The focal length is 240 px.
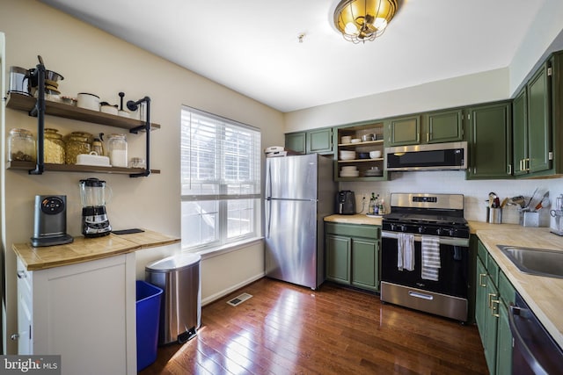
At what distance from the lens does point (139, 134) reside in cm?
210

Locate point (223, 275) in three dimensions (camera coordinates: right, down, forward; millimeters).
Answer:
(-699, 1051, 2877)

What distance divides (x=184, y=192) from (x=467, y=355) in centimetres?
286

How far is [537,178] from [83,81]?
4.12m

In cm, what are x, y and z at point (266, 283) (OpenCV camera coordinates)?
(-20, 132, 332)

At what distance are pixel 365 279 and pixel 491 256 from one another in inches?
60.5

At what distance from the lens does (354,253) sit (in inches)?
119

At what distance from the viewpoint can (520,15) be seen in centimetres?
170

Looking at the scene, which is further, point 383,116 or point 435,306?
point 383,116

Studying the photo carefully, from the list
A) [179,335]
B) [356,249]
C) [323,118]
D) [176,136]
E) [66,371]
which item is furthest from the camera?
[323,118]

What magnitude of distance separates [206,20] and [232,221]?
7.07 ft

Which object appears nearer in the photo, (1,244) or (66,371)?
(66,371)

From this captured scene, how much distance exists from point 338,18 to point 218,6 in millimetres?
835

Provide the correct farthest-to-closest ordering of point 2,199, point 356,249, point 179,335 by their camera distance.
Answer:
point 356,249, point 179,335, point 2,199

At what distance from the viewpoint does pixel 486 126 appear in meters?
2.59

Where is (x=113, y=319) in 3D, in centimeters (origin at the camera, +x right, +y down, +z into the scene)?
(-98, 77, 141)

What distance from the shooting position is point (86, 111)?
1612 mm

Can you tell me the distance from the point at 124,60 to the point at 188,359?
2468mm

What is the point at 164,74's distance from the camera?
2307mm

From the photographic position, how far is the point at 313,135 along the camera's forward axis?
3723mm

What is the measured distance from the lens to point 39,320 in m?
1.15

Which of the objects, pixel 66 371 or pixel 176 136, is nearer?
pixel 66 371

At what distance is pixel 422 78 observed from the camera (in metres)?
2.76
